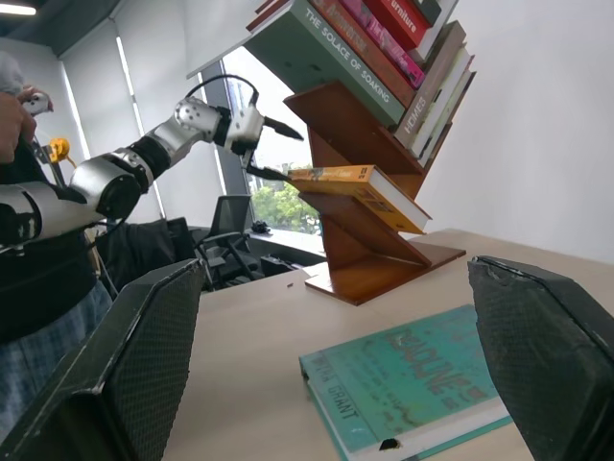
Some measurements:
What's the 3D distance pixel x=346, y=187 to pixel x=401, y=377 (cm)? 27.3 cm
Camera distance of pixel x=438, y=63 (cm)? 59.7 cm
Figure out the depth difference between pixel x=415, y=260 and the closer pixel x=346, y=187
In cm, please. 14.4 cm
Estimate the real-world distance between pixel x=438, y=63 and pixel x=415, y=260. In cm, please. 33.4 cm
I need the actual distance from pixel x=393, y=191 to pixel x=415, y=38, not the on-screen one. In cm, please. 23.2 cm
